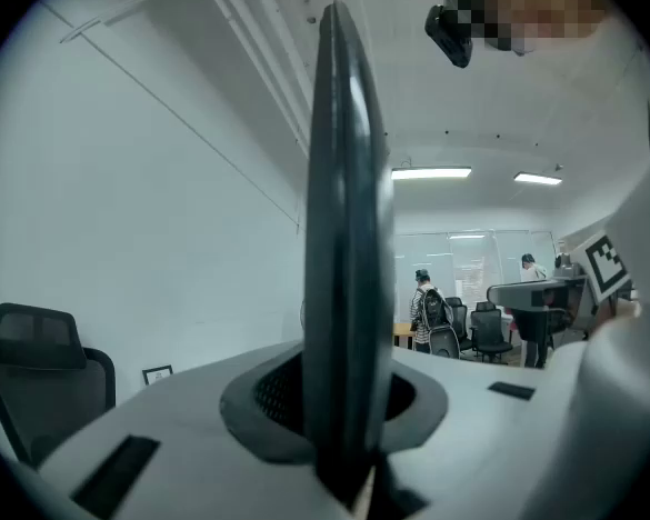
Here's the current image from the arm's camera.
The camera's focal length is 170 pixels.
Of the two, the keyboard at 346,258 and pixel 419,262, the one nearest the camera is the keyboard at 346,258.
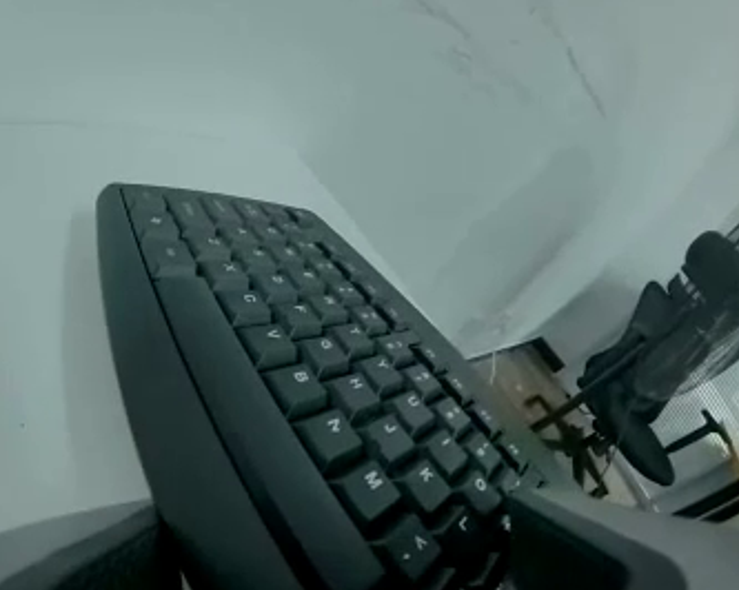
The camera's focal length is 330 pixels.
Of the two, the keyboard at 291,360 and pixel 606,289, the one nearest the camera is the keyboard at 291,360.
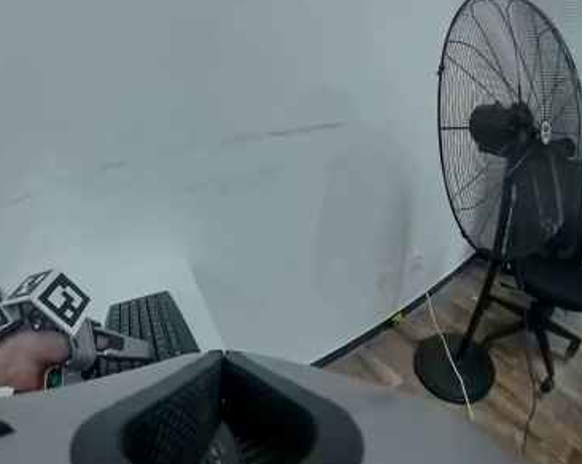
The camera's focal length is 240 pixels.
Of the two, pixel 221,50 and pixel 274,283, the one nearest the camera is pixel 221,50.
